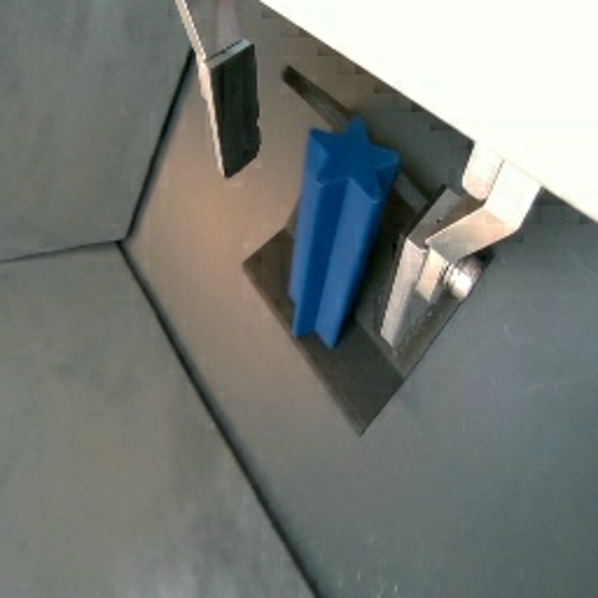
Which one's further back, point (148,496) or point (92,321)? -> Point (92,321).
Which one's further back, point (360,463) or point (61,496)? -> Point (61,496).
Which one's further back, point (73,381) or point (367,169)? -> Point (73,381).
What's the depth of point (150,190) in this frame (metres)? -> 0.370 m.
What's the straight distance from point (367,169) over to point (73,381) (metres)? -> 0.319 m.
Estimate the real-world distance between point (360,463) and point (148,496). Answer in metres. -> 0.181 m.
